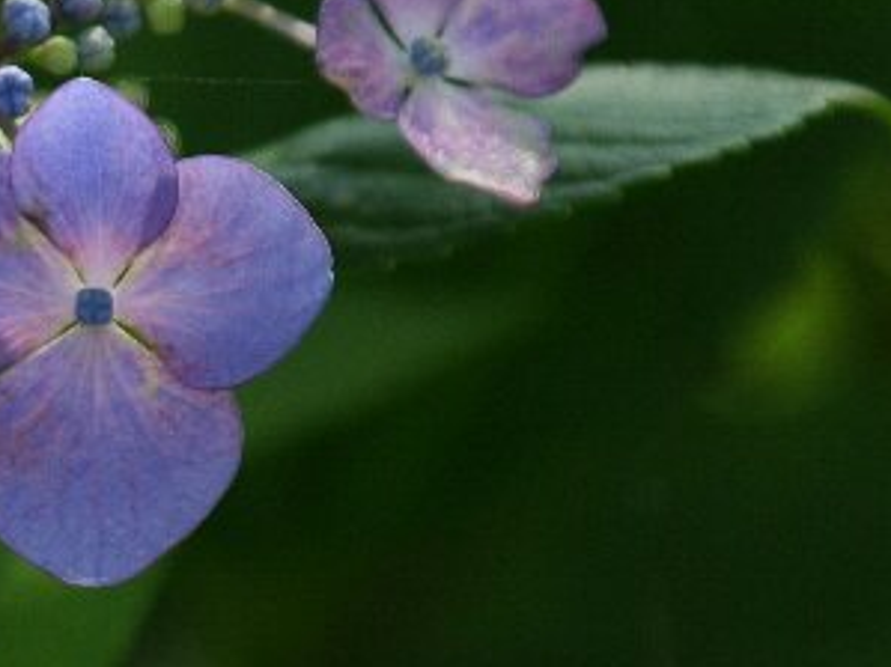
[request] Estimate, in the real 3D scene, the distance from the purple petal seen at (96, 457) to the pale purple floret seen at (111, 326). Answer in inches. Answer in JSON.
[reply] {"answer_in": 0.4}
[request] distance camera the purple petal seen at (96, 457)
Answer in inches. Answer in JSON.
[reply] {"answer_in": 10.7}
